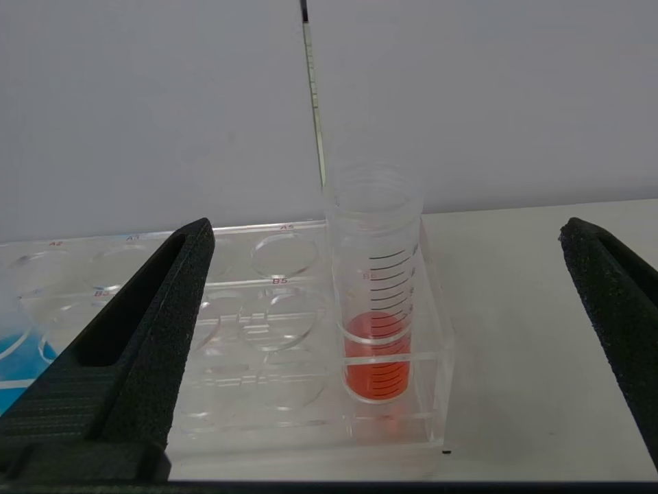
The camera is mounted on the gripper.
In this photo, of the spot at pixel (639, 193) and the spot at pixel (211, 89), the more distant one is the spot at pixel (639, 193).
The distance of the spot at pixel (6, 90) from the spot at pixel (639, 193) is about 0.459 m.
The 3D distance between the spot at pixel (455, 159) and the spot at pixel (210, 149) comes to 0.173 m.
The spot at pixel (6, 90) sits 0.279 m from the camera.
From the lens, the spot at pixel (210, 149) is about 0.306 m away.
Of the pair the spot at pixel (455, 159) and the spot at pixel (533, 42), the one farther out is the spot at pixel (455, 159).
